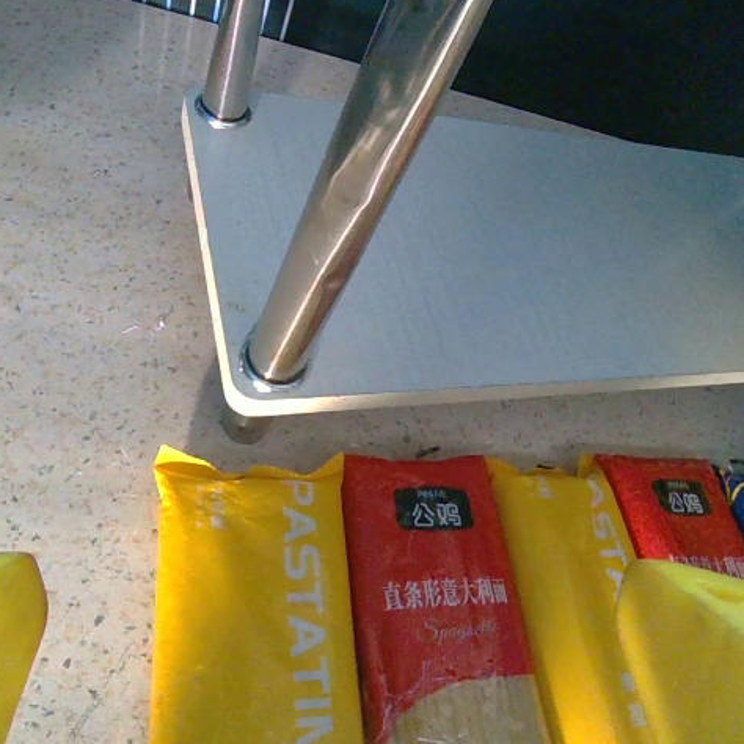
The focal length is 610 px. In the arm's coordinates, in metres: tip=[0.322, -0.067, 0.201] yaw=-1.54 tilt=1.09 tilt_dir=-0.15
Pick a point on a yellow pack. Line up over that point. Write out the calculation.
Yellow pack: at (251, 638)
Where the gripper would land: (181, 691)
Error right in the picture ≈ 0.025 m
Error up in the picture ≈ 0.019 m
Picture right, in the arm's axes = (cos(yaw), sin(yaw)) = (cos(-1.54), sin(-1.54)) = (0.031, -1.000)
Picture up, in the arm's axes = (-sin(yaw), cos(yaw)) = (1.000, 0.031)
Move = error right * picture right + error up * picture up = 0.025 * (0.031, -1.000) + 0.019 * (1.000, 0.031) = (0.020, -0.024) m
Goal = tip + move = (0.322, -0.067) + (0.020, -0.024) = (0.342, -0.091) m
Length of the move = sqrt(0.020^2 + (-0.024)^2) = 0.031 m
Lined up already (within 0.02 m)? 0.031 >= 0.02, so no
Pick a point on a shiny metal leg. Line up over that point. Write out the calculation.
Shiny metal leg: at (426, 30)
Where the gripper would land: (181, 691)
Error right in the picture ≈ 0.009 m
Error up in the picture ≈ 0.108 m
Picture right, in the arm's axes = (cos(yaw), sin(yaw)) = (cos(-1.54), sin(-1.54)) = (0.031, -1.000)
Picture up, in the arm's axes = (-sin(yaw), cos(yaw)) = (1.000, 0.031)
Move = error right * picture right + error up * picture up = 0.009 * (0.031, -1.000) + 0.108 * (1.000, 0.031) = (0.108, -0.006) m
Goal = tip + move = (0.322, -0.067) + (0.108, -0.006) = (0.430, -0.073) m
Length of the move = sqrt(0.108^2 + (-0.006)^2) = 0.108 m
Lined up already (within 0.02 m)? 0.108 >= 0.02, so no
